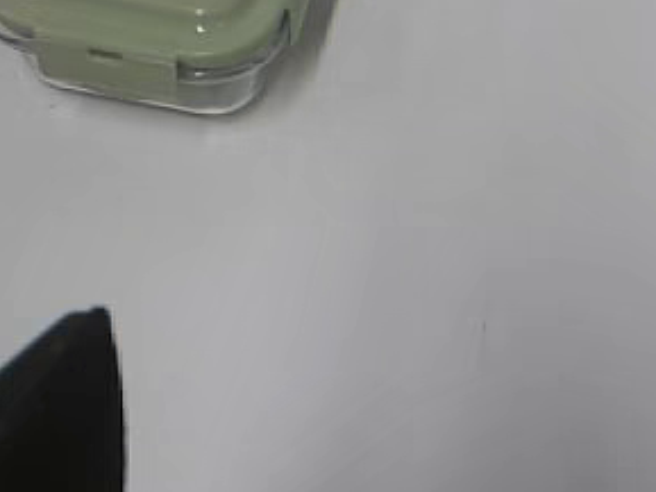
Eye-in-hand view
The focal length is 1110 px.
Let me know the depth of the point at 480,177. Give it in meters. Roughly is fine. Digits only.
0.40
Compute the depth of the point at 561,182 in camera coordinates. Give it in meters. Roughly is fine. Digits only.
0.39
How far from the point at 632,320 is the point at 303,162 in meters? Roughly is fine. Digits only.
0.13
